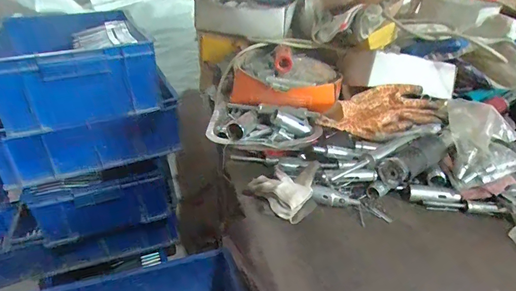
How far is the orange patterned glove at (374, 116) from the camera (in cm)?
56.2
